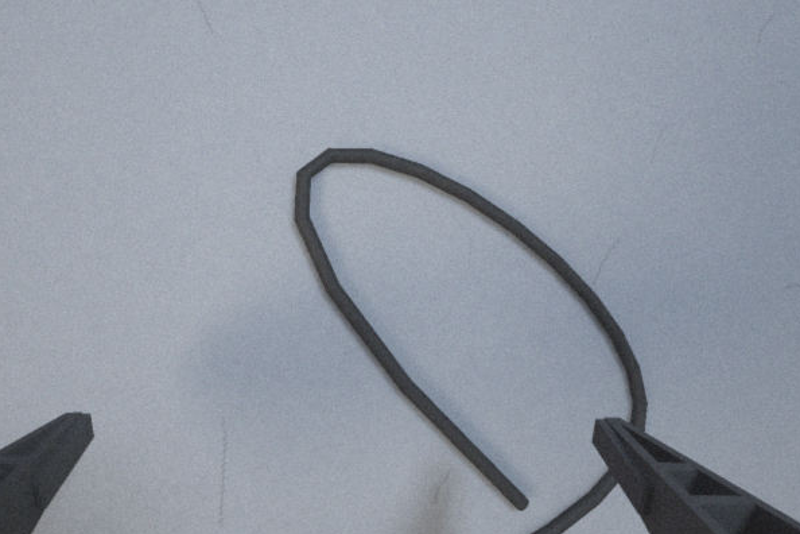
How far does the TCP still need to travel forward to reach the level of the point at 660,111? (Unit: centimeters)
Around 10.5 centimeters to go.
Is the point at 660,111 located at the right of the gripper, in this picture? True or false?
true
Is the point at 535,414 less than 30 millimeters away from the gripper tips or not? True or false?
false
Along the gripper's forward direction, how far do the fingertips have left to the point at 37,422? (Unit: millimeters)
Approximately 15 millimeters.
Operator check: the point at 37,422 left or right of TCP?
left
